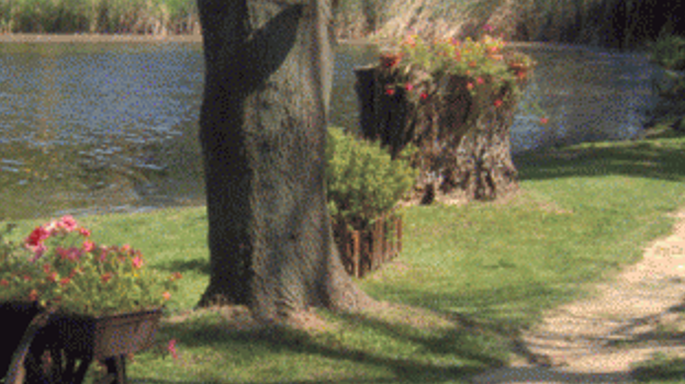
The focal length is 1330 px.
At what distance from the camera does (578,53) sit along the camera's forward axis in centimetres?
4443

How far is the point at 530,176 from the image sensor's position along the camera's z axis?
18201 mm

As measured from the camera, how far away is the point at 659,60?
102 ft

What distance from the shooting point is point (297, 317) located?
29.5 feet

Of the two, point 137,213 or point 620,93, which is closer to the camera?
point 137,213

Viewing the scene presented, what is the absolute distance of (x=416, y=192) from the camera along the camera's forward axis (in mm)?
14772

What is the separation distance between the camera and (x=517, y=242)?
13384 mm

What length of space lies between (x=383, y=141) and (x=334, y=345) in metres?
5.88

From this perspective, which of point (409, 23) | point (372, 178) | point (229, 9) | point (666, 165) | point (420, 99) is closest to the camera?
point (229, 9)

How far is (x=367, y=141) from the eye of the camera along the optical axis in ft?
43.3

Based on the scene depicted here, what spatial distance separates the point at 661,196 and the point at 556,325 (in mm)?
6447

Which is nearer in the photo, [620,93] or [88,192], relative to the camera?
[88,192]

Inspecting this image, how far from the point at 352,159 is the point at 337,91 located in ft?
67.8

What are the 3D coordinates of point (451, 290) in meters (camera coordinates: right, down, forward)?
(0.91, 0.83, 11.36)

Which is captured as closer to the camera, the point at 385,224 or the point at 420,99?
the point at 385,224

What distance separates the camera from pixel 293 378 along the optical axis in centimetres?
823

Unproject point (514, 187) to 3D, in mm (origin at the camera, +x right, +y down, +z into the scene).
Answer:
(1968, -51, 15562)

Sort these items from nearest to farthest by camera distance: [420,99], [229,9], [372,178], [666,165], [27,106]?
1. [229,9]
2. [372,178]
3. [420,99]
4. [666,165]
5. [27,106]

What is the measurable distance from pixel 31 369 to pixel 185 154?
60.6 ft

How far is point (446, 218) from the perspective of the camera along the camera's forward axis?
46.6ft

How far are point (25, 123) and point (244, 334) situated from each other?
20.0m

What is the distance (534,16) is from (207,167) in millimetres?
39754

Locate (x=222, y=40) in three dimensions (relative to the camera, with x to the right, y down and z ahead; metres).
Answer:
(-0.79, -1.00, 8.75)
